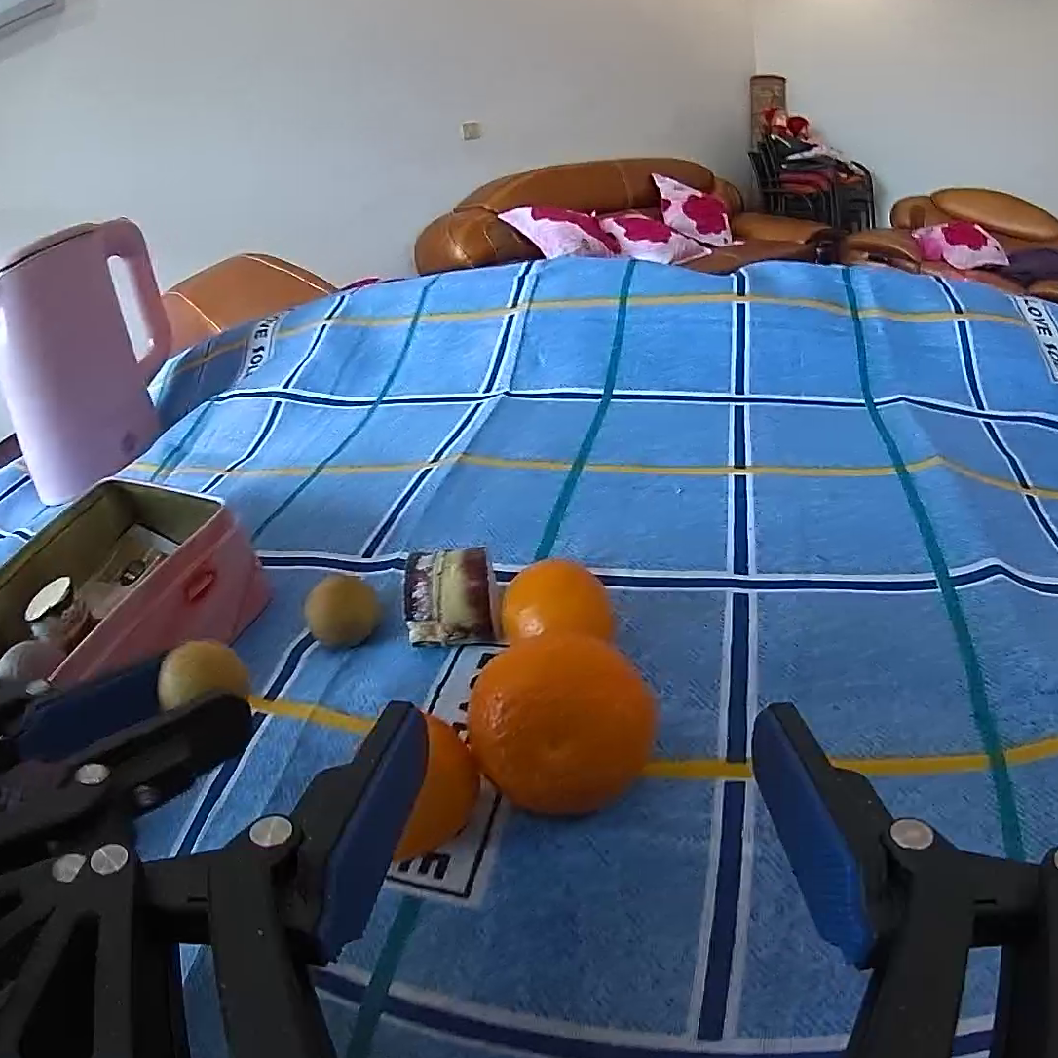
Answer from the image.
**Question:** How far should the jaws open to grab the largest orange at (560, 717)? I need it in millimeters. No need to be exact.
**Answer:** 46

**Question:** What is the distance between the camera and the largest orange at (560, 717)? I need it in millimeters. No need to be exact.
**Answer:** 135

**Question:** Checking: how far is the largest orange at (560, 717) from the pink kettle at (94, 409)? I need it in millimeters. No need to be exact.
**Answer:** 469

